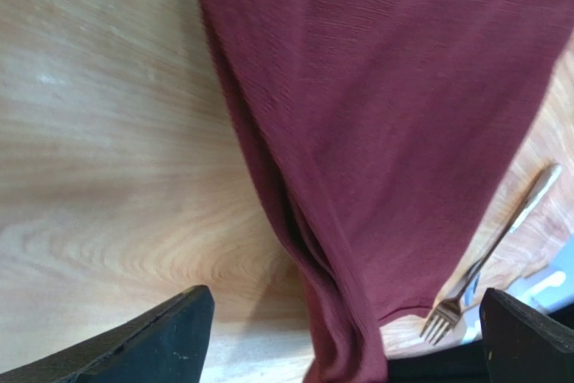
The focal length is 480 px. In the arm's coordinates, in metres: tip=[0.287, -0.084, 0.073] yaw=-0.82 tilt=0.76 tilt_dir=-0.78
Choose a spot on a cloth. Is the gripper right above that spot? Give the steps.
Cloth: pixel (385, 63)
Where the gripper would land: (224, 189)
Error right in the picture ≈ 0.083 m
Error up in the picture ≈ 0.022 m
Picture right, in the arm's axes = (cos(yaw), sin(yaw)) = (cos(-0.82), sin(-0.82)) = (0.682, -0.731)
Picture up, in the arm's axes = (-sin(yaw), cos(yaw)) = (0.731, 0.682)
Move = error right × picture right + error up × picture up = 0.083 × (0.682, -0.731) + 0.022 × (0.731, 0.682) = (0.073, -0.046) m
New position = tip + move = (0.287, -0.084) + (0.073, -0.046) = (0.360, -0.130) m
Distance to move = √(0.073² + (-0.046)²) = 0.086 m
Lined up (within 0.02 m)? 0.086 ≥ 0.02, so no
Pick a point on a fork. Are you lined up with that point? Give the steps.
Fork: pixel (445, 316)
Where the gripper would land: (224, 189)
Error right in the picture ≈ 0.198 m
Error up in the picture ≈ -0.298 m
Picture right, in the arm's axes = (cos(yaw), sin(yaw)) = (cos(-0.82), sin(-0.82)) = (0.682, -0.731)
Picture up, in the arm's axes = (-sin(yaw), cos(yaw)) = (0.731, 0.682)
Move = error right × picture right + error up × picture up = 0.198 × (0.682, -0.731) + (-0.298) × (0.731, 0.682) = (-0.083, -0.348) m
New position = tip + move = (0.287, -0.084) + (-0.083, -0.348) = (0.204, -0.432) m
Distance to move = √((-0.083)² + (-0.348)²) = 0.358 m
Lined up (within 0.02 m)? 0.358 ≥ 0.02, so no
